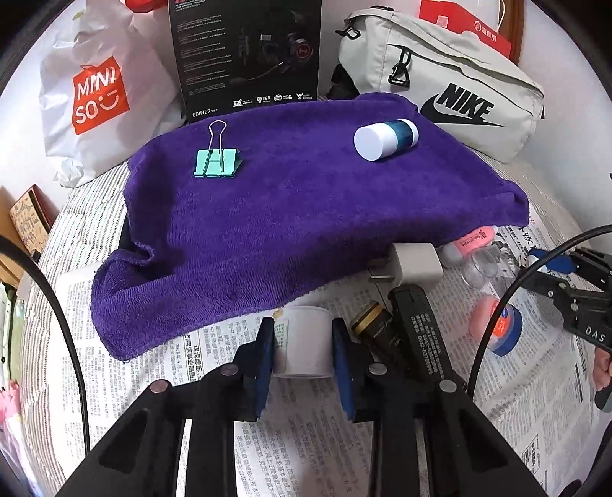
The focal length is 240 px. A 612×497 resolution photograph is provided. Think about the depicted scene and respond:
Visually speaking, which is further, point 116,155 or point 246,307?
point 116,155

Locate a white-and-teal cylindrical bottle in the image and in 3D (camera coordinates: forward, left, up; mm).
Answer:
[384,140], at (186, -77, 116)

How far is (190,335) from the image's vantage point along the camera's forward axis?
4.84 inches

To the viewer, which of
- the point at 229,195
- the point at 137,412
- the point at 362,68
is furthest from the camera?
the point at 362,68

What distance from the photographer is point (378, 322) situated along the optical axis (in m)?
0.119

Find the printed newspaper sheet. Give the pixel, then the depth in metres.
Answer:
[291, 451], 0.088 metres

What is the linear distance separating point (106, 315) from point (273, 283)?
9.8 centimetres

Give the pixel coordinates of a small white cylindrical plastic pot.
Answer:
[302, 344]

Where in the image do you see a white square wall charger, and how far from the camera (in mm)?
(415, 264), 120 mm

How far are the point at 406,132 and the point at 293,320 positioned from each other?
22.2 centimetres

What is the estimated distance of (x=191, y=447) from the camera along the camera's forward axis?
41 mm

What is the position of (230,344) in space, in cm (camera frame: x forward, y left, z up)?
(12.2, 4.0, -4.4)

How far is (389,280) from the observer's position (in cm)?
13.0

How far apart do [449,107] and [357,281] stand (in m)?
0.310

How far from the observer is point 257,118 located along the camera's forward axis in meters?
0.222

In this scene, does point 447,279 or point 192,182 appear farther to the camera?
point 192,182

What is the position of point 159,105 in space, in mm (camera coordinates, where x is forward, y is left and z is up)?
(226, 199, 224)

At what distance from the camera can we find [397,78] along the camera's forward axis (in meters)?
0.227

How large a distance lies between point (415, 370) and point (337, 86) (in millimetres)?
443

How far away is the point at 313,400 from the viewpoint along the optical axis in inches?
4.15

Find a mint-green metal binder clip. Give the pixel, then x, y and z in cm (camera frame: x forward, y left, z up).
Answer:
(217, 161), at (18.9, 7.7, 9.5)

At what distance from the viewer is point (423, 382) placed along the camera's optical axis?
0.090 metres

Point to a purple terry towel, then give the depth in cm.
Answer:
(291, 214), 16.9 cm
